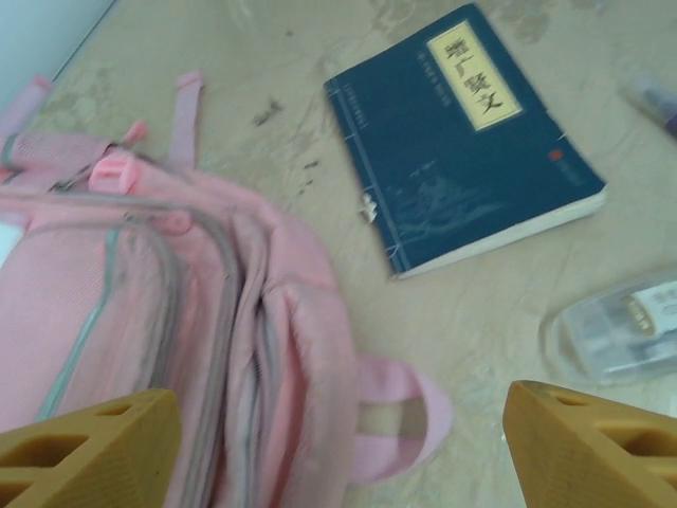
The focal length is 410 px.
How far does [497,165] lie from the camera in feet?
0.857

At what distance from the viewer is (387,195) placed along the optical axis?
278 millimetres

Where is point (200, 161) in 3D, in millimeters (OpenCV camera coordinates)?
(-112, -75, 345)

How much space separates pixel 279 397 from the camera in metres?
0.184

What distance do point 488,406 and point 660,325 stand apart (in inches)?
3.63

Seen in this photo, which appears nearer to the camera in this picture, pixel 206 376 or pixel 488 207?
pixel 206 376

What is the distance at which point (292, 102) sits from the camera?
350 millimetres

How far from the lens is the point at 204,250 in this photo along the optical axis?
0.786 ft

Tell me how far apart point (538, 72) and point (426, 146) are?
11.1cm

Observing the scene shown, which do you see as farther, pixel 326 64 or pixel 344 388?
pixel 326 64

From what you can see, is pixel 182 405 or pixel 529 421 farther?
pixel 182 405

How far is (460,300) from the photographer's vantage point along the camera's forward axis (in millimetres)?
245

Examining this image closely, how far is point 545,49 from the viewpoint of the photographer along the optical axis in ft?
1.031

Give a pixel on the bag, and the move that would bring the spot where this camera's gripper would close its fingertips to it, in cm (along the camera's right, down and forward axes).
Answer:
(139, 319), offset (-9.9, 0.0, 11.3)

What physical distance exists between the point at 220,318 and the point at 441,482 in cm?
13.9

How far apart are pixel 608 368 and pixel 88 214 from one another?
0.327m

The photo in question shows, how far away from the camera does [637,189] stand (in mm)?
250

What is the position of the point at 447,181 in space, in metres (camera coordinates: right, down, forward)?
(0.074, -0.045, 0.268)
